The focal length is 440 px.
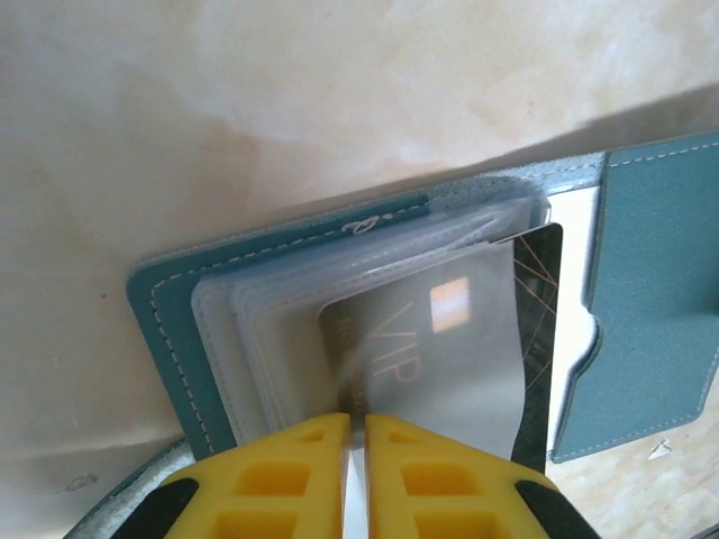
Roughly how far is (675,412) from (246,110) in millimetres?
162

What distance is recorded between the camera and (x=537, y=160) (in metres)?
0.098

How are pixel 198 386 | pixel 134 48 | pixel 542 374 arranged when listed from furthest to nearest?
pixel 542 374 > pixel 198 386 > pixel 134 48

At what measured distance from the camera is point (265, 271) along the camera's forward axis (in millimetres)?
78

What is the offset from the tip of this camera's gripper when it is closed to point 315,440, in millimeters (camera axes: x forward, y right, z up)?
(-15, -7, 4)

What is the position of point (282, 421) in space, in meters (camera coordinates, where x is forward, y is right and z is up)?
(0.088, -0.014, -0.030)

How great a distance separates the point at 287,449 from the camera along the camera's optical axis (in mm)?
74

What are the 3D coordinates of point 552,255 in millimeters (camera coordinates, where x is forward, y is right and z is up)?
(97, 44, 4)

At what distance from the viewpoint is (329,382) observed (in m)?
0.087

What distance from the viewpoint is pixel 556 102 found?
0.094 m

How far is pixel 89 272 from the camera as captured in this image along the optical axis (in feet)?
0.239

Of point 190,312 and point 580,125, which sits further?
point 580,125

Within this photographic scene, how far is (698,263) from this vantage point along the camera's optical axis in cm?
11.2

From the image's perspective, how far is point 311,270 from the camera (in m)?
0.079

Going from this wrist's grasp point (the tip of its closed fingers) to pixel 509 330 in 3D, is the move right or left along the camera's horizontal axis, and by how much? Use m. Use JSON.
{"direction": "right", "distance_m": 0.035}

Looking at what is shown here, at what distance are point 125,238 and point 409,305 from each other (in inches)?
2.07

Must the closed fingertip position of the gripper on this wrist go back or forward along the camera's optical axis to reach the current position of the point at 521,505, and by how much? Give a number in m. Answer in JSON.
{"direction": "back", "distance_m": 0.035}

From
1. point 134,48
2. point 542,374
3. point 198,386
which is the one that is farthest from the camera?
point 542,374

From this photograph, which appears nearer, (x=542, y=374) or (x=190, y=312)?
(x=190, y=312)

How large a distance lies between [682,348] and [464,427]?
0.073 meters

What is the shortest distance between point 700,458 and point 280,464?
0.236 meters

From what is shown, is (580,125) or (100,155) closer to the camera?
(100,155)

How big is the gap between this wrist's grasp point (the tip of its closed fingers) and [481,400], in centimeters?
3.2

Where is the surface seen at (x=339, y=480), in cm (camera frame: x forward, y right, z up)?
(6.9, -0.2, -3.2)

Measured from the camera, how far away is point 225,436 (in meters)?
0.089

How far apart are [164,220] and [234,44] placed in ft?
0.099
